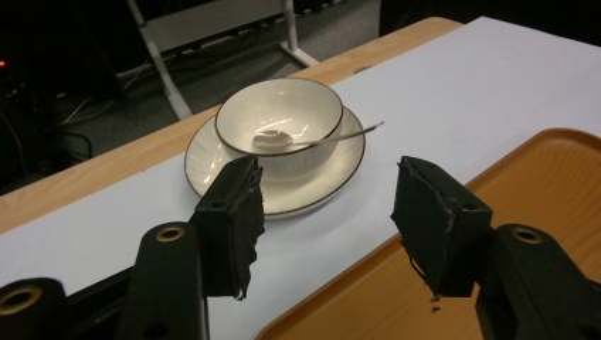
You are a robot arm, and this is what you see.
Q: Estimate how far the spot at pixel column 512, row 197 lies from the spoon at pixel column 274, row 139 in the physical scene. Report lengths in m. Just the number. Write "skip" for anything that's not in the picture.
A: 0.223
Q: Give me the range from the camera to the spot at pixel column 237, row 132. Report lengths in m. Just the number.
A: 0.294
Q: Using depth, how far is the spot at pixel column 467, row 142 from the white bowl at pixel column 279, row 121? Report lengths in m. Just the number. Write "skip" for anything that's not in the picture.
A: 0.200
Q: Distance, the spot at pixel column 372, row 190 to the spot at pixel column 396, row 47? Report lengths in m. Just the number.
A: 0.343
